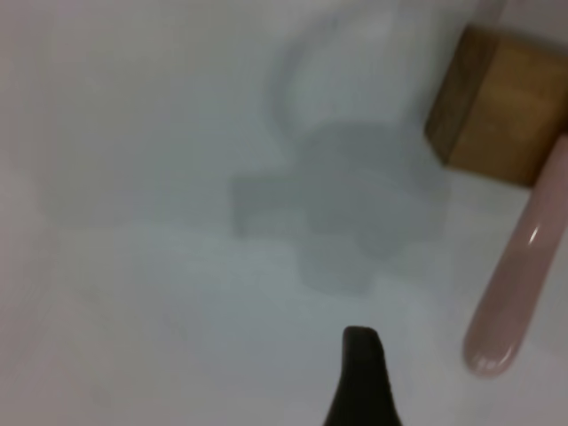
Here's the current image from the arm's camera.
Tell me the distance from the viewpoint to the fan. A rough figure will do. I can't see the fan here.
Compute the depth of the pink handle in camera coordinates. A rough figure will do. It's about 14 centimeters away.
